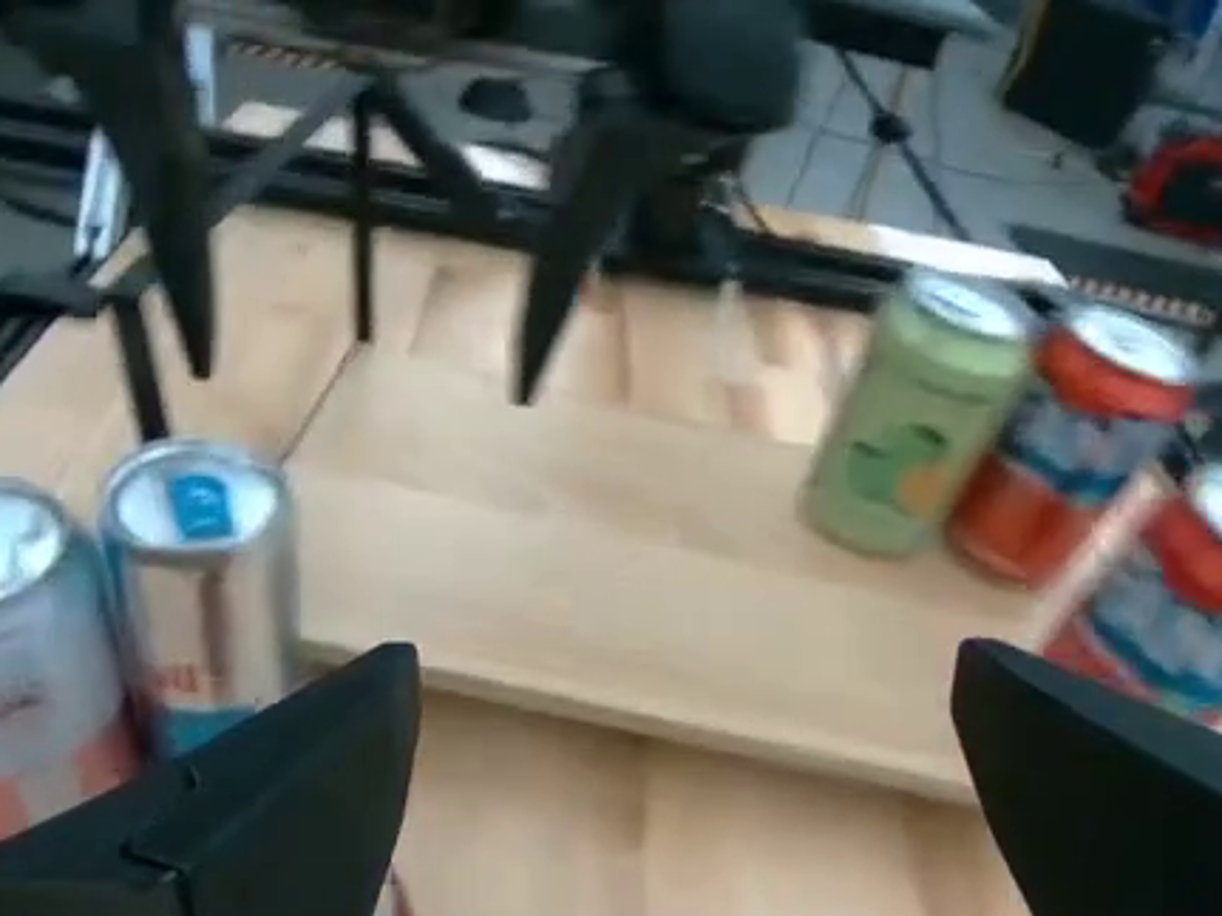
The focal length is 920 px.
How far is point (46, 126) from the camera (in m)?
0.638
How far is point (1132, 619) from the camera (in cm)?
31.2
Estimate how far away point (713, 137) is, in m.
0.217
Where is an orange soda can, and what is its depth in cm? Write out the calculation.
Pixel: (1107, 401)
Endpoints: (1009, 578), (1142, 321)
Size in the image = √((1142 − 1009)² + (578 − 321)²) = 289 px
Real size ≈ 12.5 cm
Depth = focal length × real size / size in the image = 920 × 12.5 / 289 = 39.8 cm
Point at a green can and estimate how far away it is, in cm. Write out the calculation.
Pixel: (948, 353)
Endpoints: (863, 550), (979, 285)
Size in the image = √((979 − 863)² + (550 − 285)²) = 289 px
Real size ≈ 12.5 cm
Depth = focal length × real size / size in the image = 920 × 12.5 / 289 = 39.8 cm
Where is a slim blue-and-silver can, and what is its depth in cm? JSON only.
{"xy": [199, 514], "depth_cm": 25.3}
